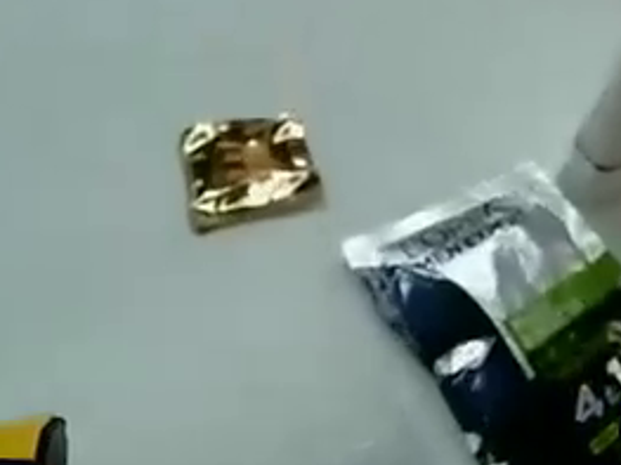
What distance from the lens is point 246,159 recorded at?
244 millimetres

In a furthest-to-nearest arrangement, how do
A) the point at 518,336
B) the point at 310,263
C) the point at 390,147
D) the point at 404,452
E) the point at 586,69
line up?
the point at 586,69 → the point at 390,147 → the point at 310,263 → the point at 518,336 → the point at 404,452

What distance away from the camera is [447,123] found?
0.856 feet

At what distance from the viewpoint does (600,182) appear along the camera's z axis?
0.697ft

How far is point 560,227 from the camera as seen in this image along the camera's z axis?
222mm

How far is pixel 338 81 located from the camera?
27.9 cm

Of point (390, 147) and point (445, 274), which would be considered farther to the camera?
point (390, 147)

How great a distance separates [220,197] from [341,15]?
168mm

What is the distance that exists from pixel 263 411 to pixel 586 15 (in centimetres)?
38.3

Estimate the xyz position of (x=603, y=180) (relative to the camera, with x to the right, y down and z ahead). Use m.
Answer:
(0.141, -0.024, 0.211)

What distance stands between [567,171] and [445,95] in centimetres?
8.6

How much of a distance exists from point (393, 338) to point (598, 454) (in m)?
0.10

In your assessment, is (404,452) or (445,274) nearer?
(404,452)

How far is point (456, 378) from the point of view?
0.600ft

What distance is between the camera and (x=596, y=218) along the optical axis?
22.8cm

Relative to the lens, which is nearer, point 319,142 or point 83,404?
point 83,404

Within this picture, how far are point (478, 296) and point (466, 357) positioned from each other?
1.12 inches

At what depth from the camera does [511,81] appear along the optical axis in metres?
0.28

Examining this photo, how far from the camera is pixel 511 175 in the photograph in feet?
0.79

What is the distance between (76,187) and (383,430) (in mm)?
184

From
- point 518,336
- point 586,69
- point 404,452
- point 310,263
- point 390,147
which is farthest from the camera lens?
point 586,69

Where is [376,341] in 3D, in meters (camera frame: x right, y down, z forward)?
(0.026, 0.043, 0.195)

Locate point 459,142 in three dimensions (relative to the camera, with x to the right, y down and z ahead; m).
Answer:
(0.079, -0.047, 0.254)
